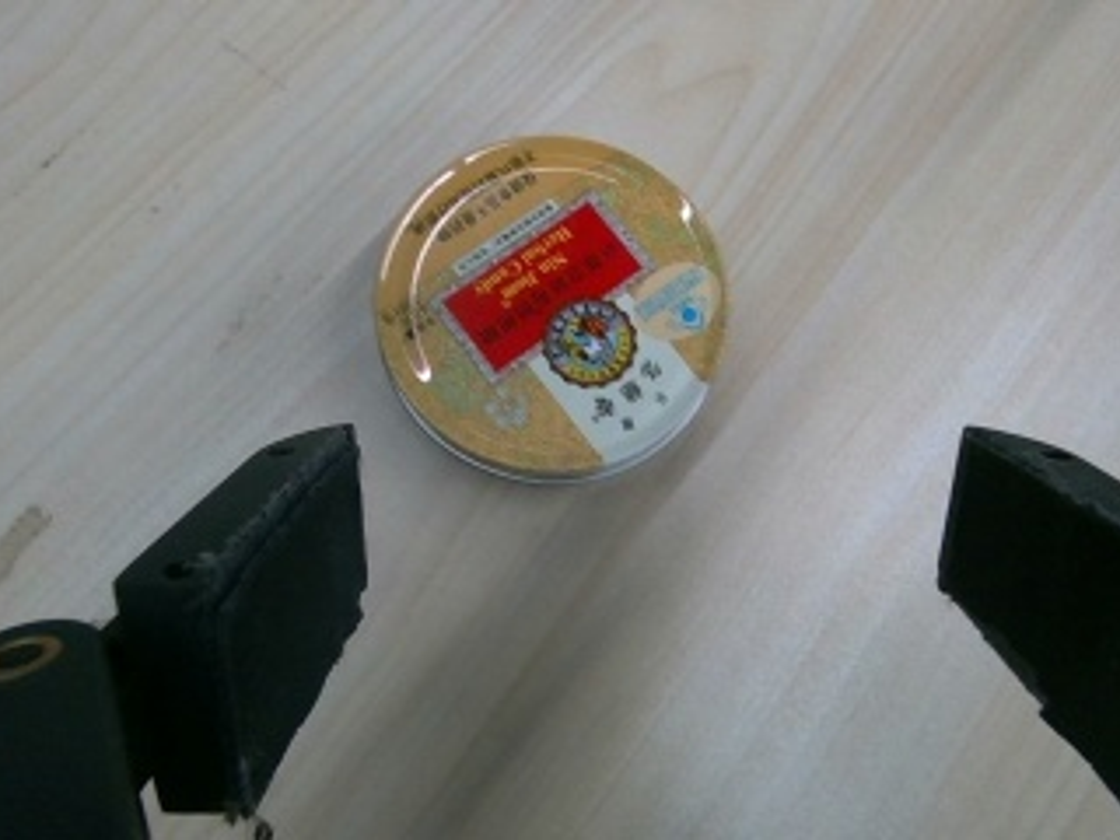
**Tell me how wide the tin near 551,309 is.**
68 millimeters

**Looking at this photo, what's the depth of the tin near 551,309?**
148 millimeters

